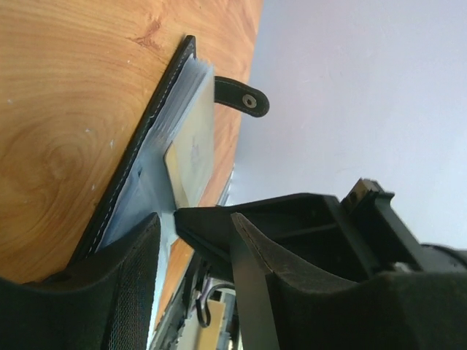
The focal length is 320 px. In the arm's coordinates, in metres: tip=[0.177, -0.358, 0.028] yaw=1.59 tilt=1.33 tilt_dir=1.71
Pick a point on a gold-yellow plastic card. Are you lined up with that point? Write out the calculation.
Gold-yellow plastic card: at (193, 157)
Going straight down, the gripper lands at: (192, 217)
Offset right in the image ≈ 0.030 m
Offset up in the image ≈ 0.011 m
Image right, in the arm's axes = (cos(yaw), sin(yaw)) = (cos(1.59), sin(1.59)) = (-0.019, 1.000)
Image up, in the arm's axes = (-sin(yaw), cos(yaw)) = (-1.000, -0.019)
Move = offset right × image right + offset up × image up = 0.030 × (-0.019, 1.000) + 0.011 × (-1.000, -0.019) = (-0.012, 0.030) m
New position = tip + move = (0.177, -0.358) + (-0.012, 0.030) = (0.165, -0.328) m
Distance to move = √((-0.012)² + 0.030²) = 0.032 m
Lined up (within 0.02 m)? 0.032 ≥ 0.02, so no
